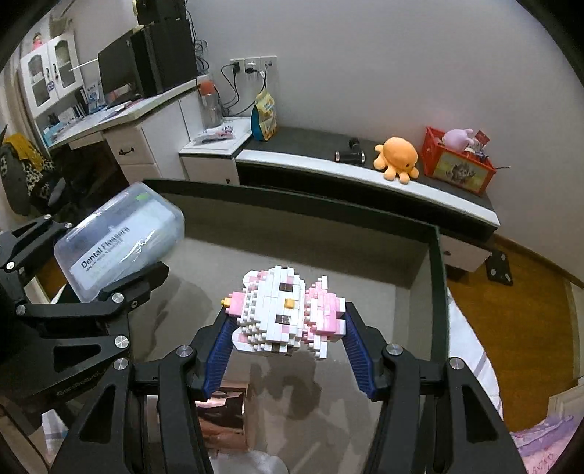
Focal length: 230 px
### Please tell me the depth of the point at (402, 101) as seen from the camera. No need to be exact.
about 80 cm

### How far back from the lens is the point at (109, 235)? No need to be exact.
about 11 cm

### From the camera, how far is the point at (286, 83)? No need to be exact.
about 90 cm

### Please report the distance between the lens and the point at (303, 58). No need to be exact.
about 78 cm

